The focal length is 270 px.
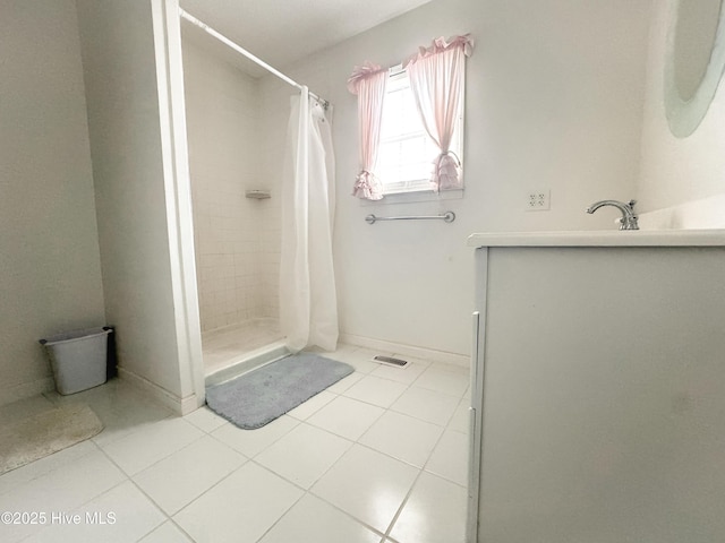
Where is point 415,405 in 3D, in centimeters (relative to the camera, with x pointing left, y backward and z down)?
(-27, -137, 68)

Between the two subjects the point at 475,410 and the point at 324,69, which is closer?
the point at 475,410

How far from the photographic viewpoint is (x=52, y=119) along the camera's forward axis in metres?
1.53

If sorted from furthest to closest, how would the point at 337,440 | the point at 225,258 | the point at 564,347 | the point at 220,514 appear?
the point at 225,258, the point at 337,440, the point at 220,514, the point at 564,347

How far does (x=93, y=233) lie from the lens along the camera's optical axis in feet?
5.57

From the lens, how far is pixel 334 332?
2.10 m

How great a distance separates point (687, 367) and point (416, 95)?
1.78 meters

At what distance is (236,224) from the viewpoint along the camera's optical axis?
2.55 m

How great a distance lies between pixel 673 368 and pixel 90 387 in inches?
96.2

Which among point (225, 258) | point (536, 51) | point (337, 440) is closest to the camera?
point (337, 440)

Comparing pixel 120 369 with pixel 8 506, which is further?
pixel 120 369

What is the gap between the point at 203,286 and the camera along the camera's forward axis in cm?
231

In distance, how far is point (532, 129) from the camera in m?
1.48

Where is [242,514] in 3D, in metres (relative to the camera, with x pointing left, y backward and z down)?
(0.36, -0.82, 0.74)

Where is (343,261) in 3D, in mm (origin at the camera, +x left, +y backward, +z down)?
(152, -2188, -78)

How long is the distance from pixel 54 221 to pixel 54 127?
0.53 metres

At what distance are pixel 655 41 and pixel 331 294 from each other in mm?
2111

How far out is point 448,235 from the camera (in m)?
1.76

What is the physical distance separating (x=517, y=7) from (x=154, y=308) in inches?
98.8

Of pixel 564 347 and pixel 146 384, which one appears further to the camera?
pixel 146 384

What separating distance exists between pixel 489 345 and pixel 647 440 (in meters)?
0.31

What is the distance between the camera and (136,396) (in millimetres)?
1479

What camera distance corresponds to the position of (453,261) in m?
1.76
